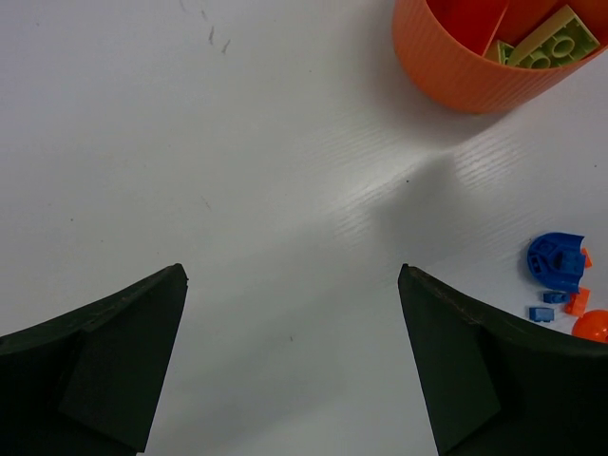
Prompt: To centre the orange round lego @ x=592, y=325 in the photo, should the orange round lego @ x=592, y=325 be slid right or left, as seen from the camera?
A: left
B: right
Response: A

Prompt: Counting pixel columns from the left edge, does the orange round lego @ x=592, y=325 come after the middle column?
A: no
B: yes
Response: B

